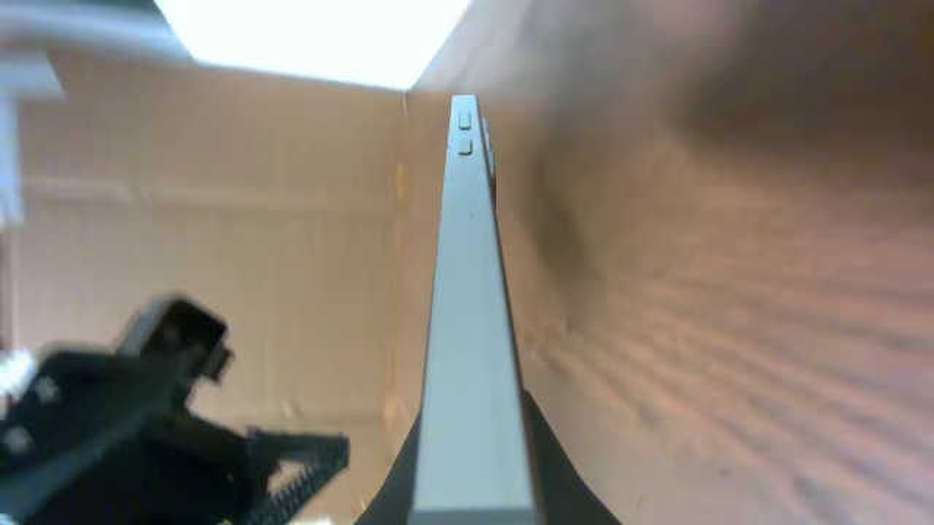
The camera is 0.16 meters above the work surface.
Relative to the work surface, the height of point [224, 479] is 0.20 meters.
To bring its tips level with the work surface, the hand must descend 0.13 meters.
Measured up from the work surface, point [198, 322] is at 0.22 meters.
